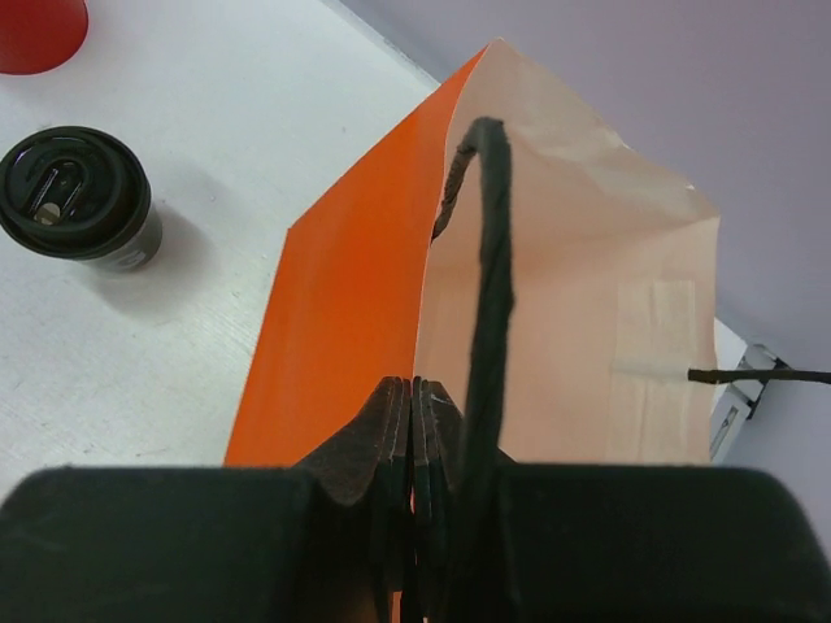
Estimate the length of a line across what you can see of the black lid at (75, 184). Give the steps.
Real span ≈ 8.4 cm
Edge pixels: (75, 127), (75, 257)
Apparent span = 257 - 127 = 130 px
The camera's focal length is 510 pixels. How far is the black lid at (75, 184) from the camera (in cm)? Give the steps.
Depth = focal length · real span / apparent span = 510 · 8.4 / 130 = 33.0 cm
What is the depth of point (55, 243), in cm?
31.5
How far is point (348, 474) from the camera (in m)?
0.079
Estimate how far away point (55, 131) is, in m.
0.320
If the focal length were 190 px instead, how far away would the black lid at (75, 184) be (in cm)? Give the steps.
Depth = focal length · real span / apparent span = 190 · 8.4 / 130 = 12.3 cm
